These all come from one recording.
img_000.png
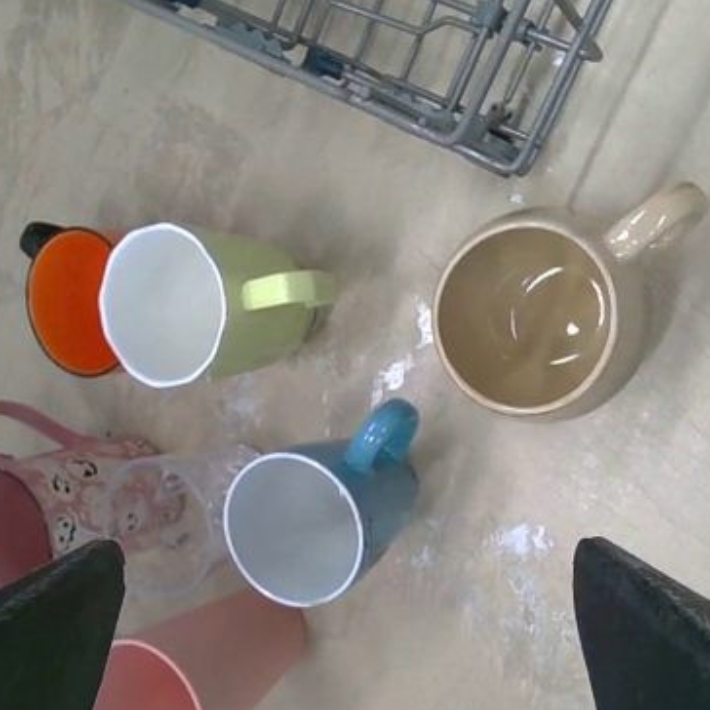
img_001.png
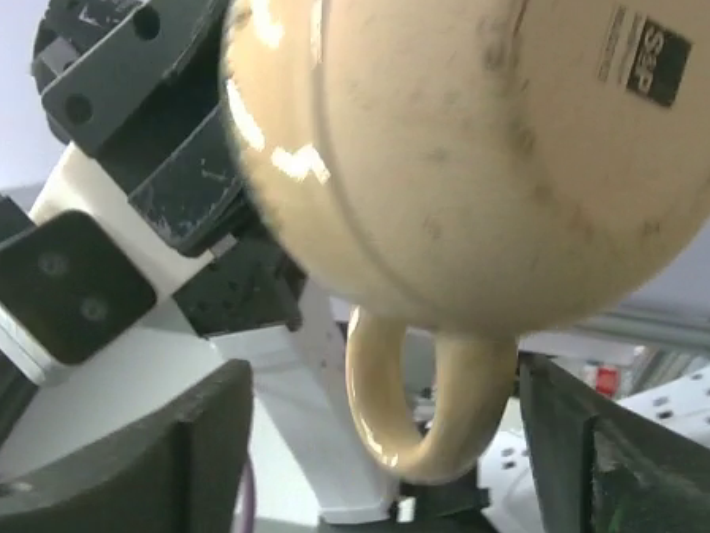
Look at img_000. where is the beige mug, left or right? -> right
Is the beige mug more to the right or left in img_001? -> right
